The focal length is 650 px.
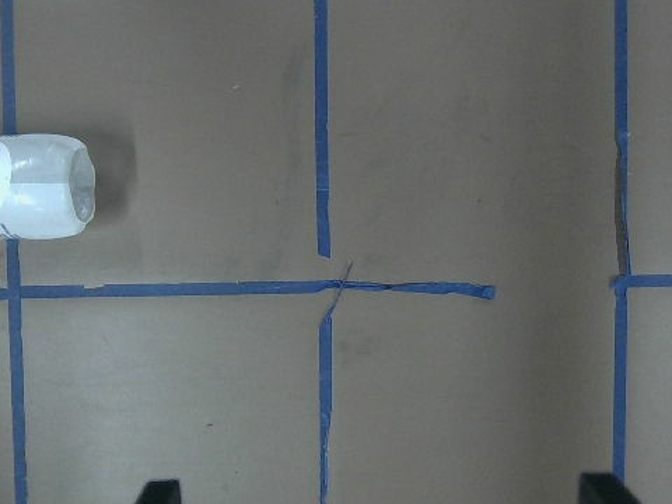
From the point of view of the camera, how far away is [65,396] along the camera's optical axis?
51.2 centimetres

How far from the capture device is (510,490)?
1.736 ft

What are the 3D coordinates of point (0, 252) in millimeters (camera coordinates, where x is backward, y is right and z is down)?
(-505, -263, 1)

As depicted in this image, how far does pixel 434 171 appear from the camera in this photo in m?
0.51

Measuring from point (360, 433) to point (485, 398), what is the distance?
0.10 meters

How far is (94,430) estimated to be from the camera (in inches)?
20.25

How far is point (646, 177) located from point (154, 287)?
0.40m

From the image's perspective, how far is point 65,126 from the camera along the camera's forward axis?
1.647ft

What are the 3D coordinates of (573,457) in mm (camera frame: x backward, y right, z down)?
(-530, 193, 167)

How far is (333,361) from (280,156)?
168mm

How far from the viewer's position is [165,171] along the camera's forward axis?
507 millimetres

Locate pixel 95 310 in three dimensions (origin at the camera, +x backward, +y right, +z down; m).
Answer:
(-0.510, -0.190, 0.046)

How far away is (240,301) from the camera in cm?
51.4

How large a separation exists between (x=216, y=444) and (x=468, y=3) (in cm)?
40.1

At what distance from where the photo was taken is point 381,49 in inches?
20.01

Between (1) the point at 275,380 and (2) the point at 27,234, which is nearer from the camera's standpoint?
(2) the point at 27,234

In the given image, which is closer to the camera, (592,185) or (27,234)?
(27,234)

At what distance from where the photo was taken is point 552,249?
52.1 cm

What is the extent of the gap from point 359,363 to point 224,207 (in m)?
0.16

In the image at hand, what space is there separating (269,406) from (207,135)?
220 mm
